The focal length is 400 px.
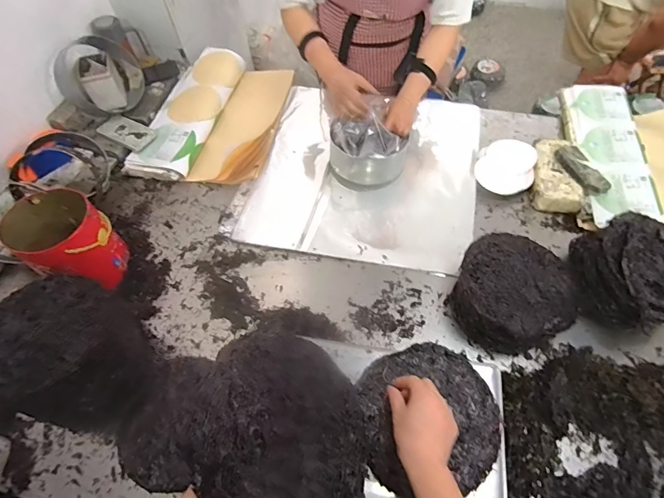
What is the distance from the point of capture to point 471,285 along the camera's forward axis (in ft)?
2.40

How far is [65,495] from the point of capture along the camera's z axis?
0.68 m

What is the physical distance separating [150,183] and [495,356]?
0.93 m

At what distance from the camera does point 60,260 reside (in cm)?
75.8

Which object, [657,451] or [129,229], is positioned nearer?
[657,451]

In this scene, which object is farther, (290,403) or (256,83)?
(256,83)

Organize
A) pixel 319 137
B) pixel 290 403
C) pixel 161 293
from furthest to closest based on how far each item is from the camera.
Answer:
pixel 319 137
pixel 161 293
pixel 290 403

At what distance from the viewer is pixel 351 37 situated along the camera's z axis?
3.484ft

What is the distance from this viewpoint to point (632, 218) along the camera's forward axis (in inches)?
30.02

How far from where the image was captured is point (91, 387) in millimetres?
643

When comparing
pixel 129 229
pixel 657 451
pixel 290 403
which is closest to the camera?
pixel 290 403

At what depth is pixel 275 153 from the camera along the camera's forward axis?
1.08 m

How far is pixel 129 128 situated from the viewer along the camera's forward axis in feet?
3.57

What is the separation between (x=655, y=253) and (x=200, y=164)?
1058 millimetres

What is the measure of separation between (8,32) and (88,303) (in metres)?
0.72

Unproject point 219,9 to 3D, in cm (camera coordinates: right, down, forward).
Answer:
(-40.2, -86.4, 144.3)

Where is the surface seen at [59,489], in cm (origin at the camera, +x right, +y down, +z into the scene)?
(-45.6, 40.3, 68.1)

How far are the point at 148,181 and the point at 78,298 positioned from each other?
0.48 meters

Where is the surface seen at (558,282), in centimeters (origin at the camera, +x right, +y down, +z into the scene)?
(42.9, 6.3, 73.4)

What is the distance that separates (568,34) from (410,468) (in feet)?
5.69

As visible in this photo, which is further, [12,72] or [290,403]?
[12,72]

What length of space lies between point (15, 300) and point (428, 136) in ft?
3.51

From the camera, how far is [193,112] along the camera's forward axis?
115.7cm
